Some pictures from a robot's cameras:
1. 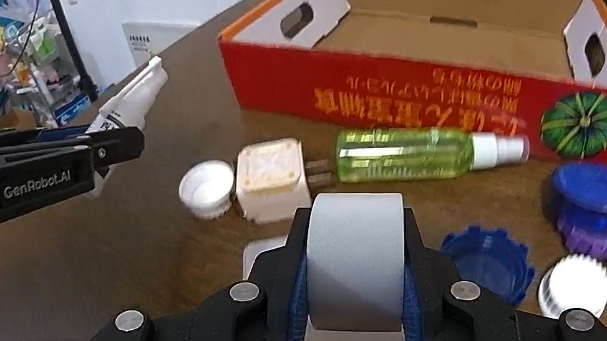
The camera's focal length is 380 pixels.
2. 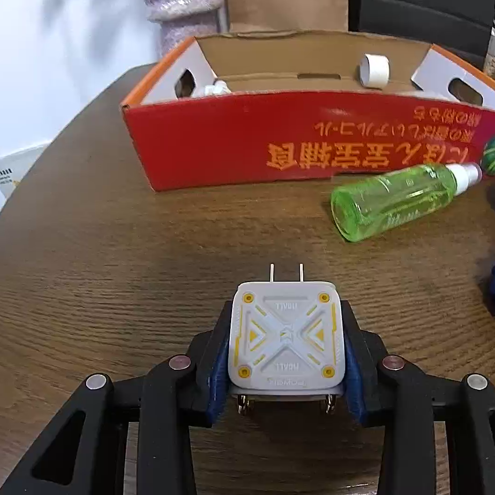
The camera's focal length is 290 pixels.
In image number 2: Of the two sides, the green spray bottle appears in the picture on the right.
